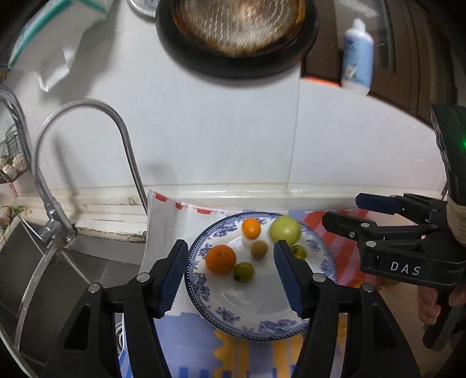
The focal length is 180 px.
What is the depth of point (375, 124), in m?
0.234
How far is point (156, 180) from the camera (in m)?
0.313
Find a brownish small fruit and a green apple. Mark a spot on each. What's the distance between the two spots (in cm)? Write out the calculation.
Brownish small fruit: pixel (259, 249), depth ≈ 24.7 cm
Green apple: pixel (284, 230), depth ≈ 25.0 cm
Offset in the image plane ≈ 4.7 cm
Depth offset = 25.0 - 24.7 = 0.3 cm
Total distance = √(offset in the image plane² + depth offset²) = √(4.7² + 0.3²) = 4.7 cm
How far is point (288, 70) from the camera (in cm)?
20.1
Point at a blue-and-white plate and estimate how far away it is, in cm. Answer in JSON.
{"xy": [250, 319], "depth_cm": 17.3}
